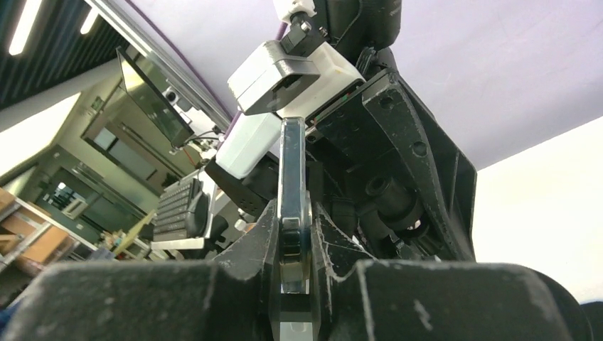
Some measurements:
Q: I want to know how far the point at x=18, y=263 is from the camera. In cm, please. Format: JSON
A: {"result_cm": 259.8}
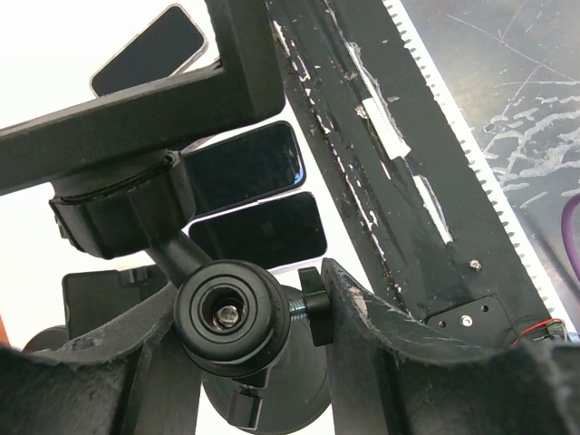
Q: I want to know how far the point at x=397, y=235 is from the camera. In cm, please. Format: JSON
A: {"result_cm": 39.5}
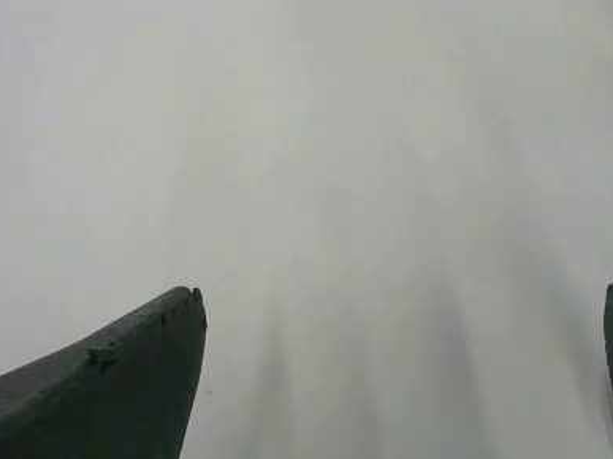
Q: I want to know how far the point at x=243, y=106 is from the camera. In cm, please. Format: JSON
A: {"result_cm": 27.1}
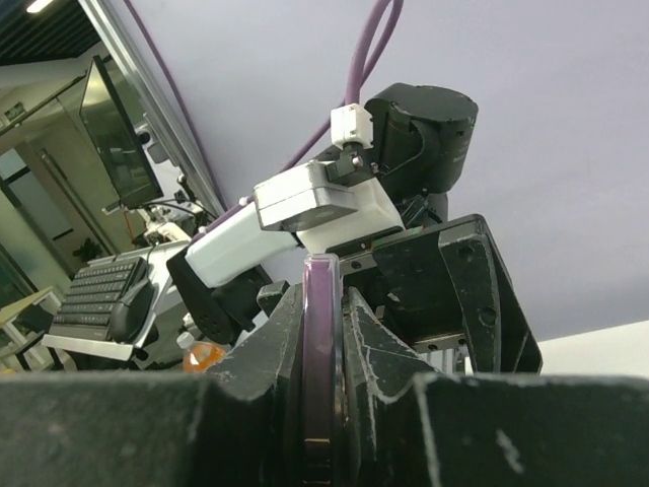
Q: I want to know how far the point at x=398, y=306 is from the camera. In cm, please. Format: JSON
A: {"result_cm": 27.1}
